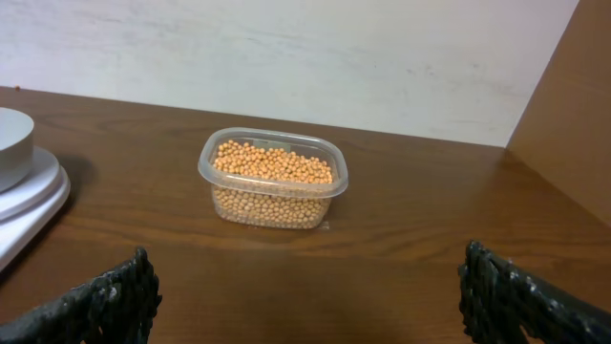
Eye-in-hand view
[request] In photo terms, if a rope tied to the scale @ column 34, row 197 is pulled rightwards, does the scale @ column 34, row 197 move away from the centre or toward the centre?
[reply] Toward the centre.
[request] After the wrist spins the camera 360 degrees about its viewing axis, where does the white bowl @ column 15, row 120 appear, left or right?
[reply] Left.
